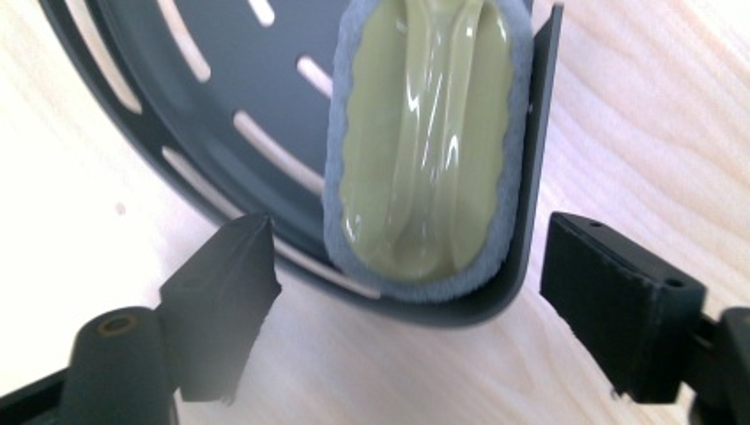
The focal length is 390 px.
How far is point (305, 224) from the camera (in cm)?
18.6
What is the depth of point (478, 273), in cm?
15.5
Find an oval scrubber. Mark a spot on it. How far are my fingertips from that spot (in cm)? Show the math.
Where the fingertips would meet: pixel (404, 234), depth ≈ 11.2 cm
Oval scrubber: pixel (434, 59), depth ≈ 13.8 cm
Ahead = object depth - fingertip depth = 13.8 - 11.2 = 2.6 cm
Right of the fingertips ≈ 1.3 cm
Down from the fingertips ≈ -6.2 cm
Distance = √(ahead² + right² + down²) = √(2.6² + 1.3² + (-6.2)²) = 6.8 cm
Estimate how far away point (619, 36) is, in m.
0.170
